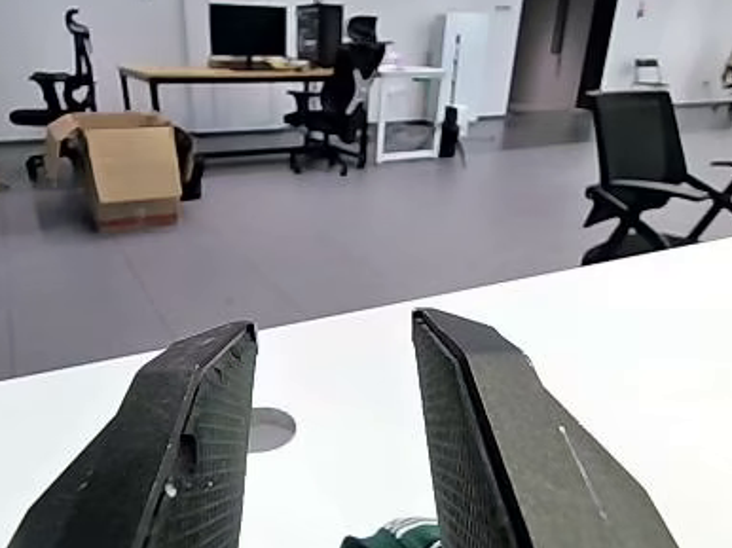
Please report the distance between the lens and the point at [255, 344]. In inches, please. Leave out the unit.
4.0

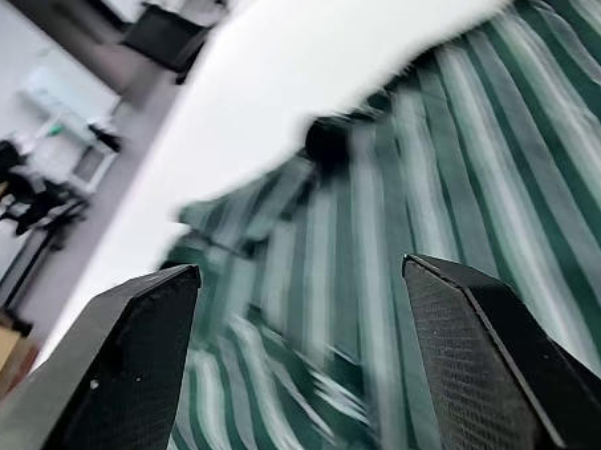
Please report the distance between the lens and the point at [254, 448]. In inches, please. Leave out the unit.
8.6

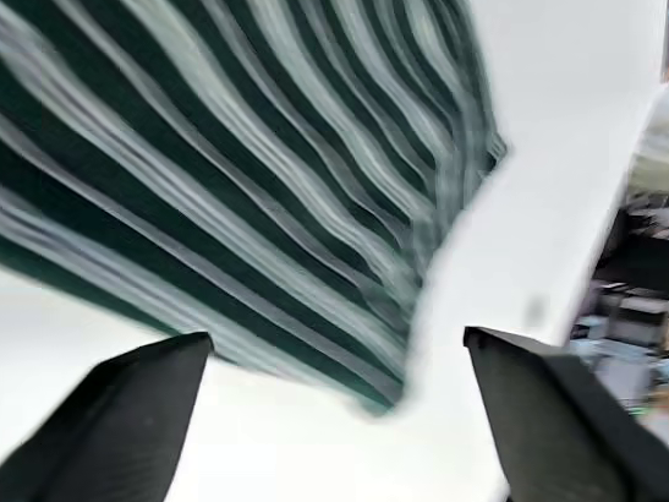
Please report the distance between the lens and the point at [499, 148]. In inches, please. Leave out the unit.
12.9

